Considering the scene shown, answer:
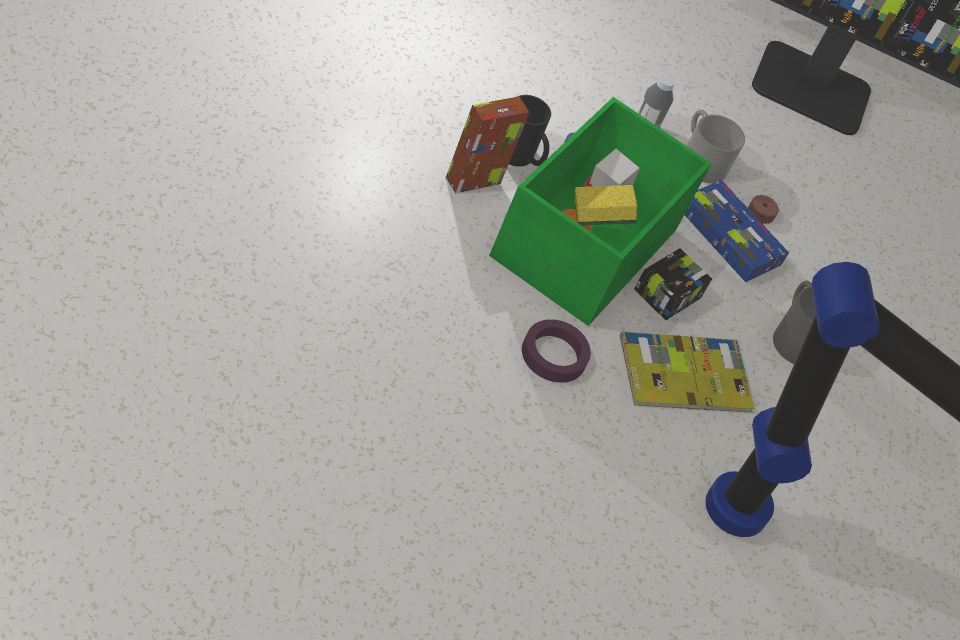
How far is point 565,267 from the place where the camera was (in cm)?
270.7

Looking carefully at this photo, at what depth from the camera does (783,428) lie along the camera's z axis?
7.869ft

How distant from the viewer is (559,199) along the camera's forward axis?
2911 millimetres

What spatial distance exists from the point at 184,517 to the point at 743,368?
0.955 m

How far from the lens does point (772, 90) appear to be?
323.4cm

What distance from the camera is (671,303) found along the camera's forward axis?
109.39 inches

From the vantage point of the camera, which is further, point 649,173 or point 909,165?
point 909,165

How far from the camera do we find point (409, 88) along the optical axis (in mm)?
2987

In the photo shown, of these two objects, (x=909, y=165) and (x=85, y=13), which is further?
(x=909, y=165)

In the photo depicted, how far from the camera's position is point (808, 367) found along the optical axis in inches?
90.27

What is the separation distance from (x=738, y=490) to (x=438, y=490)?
44.6 centimetres

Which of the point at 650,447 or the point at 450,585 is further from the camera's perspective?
the point at 650,447

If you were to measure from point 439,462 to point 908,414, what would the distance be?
82.8 cm

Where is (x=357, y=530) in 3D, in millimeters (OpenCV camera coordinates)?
(-172, 295, 2401)

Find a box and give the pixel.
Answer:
(487, 144)

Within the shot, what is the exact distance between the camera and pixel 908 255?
3064 millimetres

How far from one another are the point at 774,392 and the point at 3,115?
4.287 ft

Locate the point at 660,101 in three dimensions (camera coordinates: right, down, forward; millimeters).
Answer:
(316, -383, 2999)
